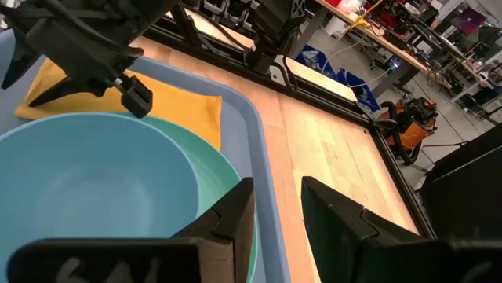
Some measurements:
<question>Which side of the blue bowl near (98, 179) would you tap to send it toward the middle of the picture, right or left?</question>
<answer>left</answer>
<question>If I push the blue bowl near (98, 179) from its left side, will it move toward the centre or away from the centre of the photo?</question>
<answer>toward the centre</answer>
